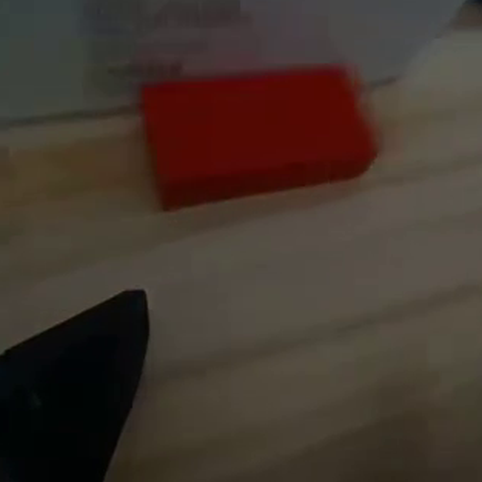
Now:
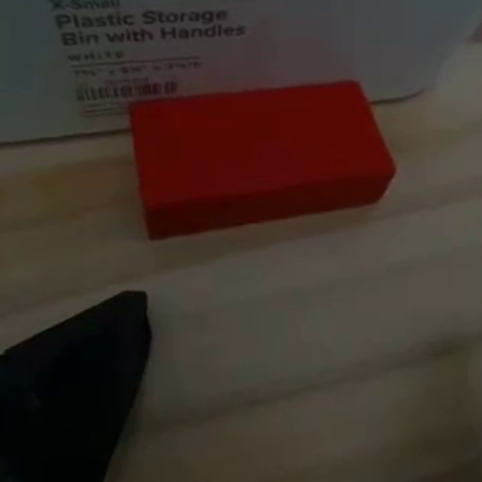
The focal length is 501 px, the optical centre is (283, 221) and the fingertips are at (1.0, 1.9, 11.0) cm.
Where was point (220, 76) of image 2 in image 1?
[224, 58]
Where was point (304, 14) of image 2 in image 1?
[301, 7]
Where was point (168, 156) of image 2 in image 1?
[179, 133]
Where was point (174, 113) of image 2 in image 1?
[182, 95]
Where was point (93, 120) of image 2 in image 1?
[106, 98]
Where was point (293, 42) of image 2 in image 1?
[290, 30]
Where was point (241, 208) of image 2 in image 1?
[243, 182]
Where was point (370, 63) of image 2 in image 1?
[354, 51]
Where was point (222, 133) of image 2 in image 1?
[225, 111]
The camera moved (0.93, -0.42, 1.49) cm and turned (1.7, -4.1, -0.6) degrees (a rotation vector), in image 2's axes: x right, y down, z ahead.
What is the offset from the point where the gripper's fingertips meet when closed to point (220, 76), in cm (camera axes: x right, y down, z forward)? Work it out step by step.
In image 1: (224, 58)
Lens distortion: small
With the camera's turn undone = (224, 58) rotated by (-1.7, 4.1, 0.6) degrees = (262, 75)
Shift in x = 262 - 220 = 42 px
Pixels from centre = 262 - 283 = -21 px
Depth = (focal length × move right - pixels from centre × move ahead) / shift = (501 × 0.93 - (-21) × 1.49) / 42 = (465.93 - (-31.29)) / 42 = 497.22 / 42 = 11.8 cm
Right of the camera = (x - centre x) × depth / focal length = (220 - 283) × 11.8 / 501 = -1.5 cm
Down from the camera = (y - centre y) × depth / focal length = (76 - 221) × 11.8 / 501 = -3.4 cm
From the fingertips = (right, down, depth) - fingertips = (-1.5, -3.4, 11.8) - (1.0, 1.9, 11.0) = (-2.5, -5.3, 0.8) cm
Between the fingers? no
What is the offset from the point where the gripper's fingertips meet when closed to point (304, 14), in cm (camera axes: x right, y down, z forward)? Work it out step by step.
In image 1: (301, 7)
Lens distortion: small
With the camera's turn undone = (301, 7) rotated by (-1.7, 4.1, 0.6) degrees = (339, 24)
Shift in x = 339 - 304 = 35 px
Pixels from centre = 339 - 283 = 56 px
Depth = (focal length × move right - pixels from centre × move ahead) / shift = (501 × 0.93 - 56 × 1.49) / 35 = (465.93 - 83.44) / 35 = 382.49 / 35 = 10.9 cm
Right of the camera = (x - centre x) × depth / focal length = (304 - 283) × 10.9 / 501 = 0.5 cm
Down from the camera = (y - centre y) × depth / focal length = (14 - 221) × 10.9 / 501 = -4.5 cm
From the fingertips = (right, down, depth) - fingertips = (0.5, -4.5, 10.9) - (1.0, 1.9, 11.0) = (-0.5, -6.4, -0.1) cm
Between the fingers? no
